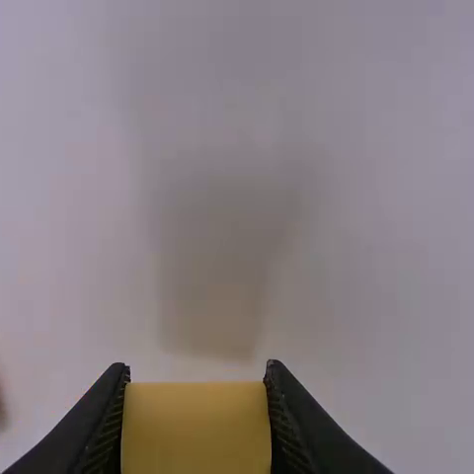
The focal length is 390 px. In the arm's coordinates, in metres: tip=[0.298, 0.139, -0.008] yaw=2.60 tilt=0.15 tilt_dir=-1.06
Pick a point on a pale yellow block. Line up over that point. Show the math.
Pale yellow block: at (207, 429)
Spot straight below the gripper: (195, 383)
Offset right in the picture ≈ 0.004 m
Offset up in the picture ≈ 0.000 m
Picture right, in the arm's axes = (cos(yaw), sin(yaw)) = (cos(2.60), sin(2.60)) = (-0.857, 0.516)
Picture up, in the arm's axes = (-sin(yaw), cos(yaw)) = (-0.516, -0.857)
Move = offset right × picture right + offset up × picture up = 0.004 × (-0.857, 0.516) + 0.000 × (-0.516, -0.857) = (-0.003, 0.002) m
Target = tip + move = (0.298, 0.139) + (-0.003, 0.002) = (0.295, 0.141) m
Distance to move = √((-0.003)² + 0.002²) = 0.004 m
Lined up to begin with (within 0.02 m)? 0.004 < 0.02, so yes
